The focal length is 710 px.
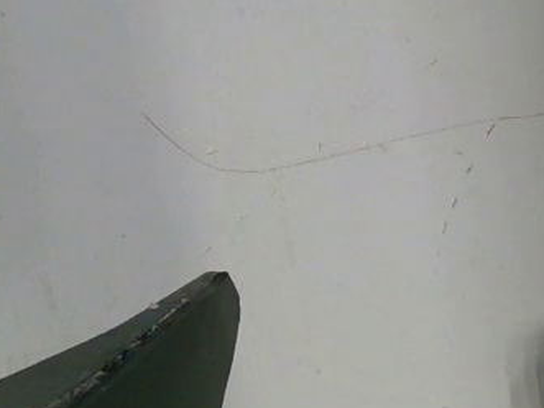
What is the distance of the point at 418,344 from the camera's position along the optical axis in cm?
29.7

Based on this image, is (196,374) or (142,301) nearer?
(196,374)

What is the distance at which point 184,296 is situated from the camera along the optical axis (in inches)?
5.09

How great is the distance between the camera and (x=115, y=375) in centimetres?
9.7

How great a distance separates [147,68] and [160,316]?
0.598 ft

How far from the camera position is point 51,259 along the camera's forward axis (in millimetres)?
290

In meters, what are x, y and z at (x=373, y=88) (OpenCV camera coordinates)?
(0.042, -0.047, 0.287)

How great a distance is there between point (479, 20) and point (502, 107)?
0.124 ft

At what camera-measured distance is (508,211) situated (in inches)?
11.54

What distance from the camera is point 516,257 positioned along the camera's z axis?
11.62 inches

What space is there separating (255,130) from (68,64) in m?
0.072

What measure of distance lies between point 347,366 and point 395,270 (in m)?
0.045

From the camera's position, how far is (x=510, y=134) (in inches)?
11.43

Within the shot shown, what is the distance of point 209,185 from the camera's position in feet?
0.948

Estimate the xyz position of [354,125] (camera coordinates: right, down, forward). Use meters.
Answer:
(0.034, -0.032, 0.288)

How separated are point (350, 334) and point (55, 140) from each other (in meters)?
0.137

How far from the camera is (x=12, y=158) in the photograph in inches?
11.26

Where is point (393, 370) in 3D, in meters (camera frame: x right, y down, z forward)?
(0.052, 0.071, 0.298)

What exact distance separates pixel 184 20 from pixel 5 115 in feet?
0.242

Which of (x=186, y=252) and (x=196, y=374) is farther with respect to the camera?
(x=186, y=252)

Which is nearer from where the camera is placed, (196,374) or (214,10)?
(196,374)
